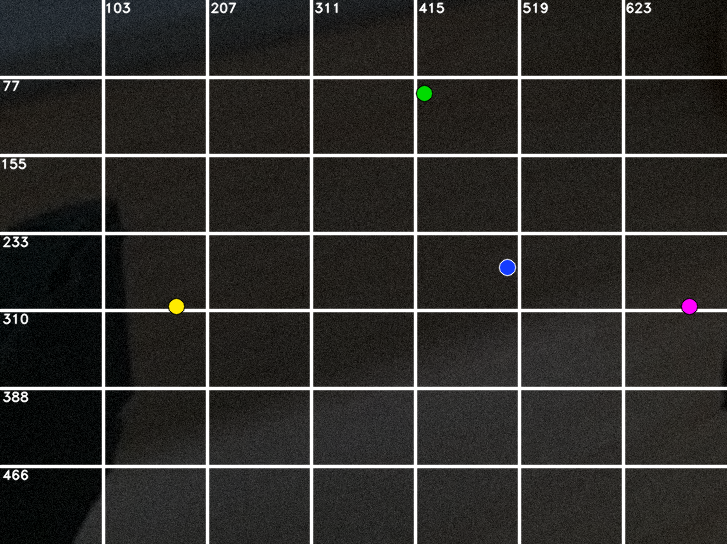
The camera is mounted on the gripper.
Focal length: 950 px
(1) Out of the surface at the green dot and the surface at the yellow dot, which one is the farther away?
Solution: surface at the green dot
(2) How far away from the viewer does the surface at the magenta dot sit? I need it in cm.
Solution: 18.6
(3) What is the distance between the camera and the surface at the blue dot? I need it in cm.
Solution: 18.7
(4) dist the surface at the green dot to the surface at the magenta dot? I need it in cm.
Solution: 7.3
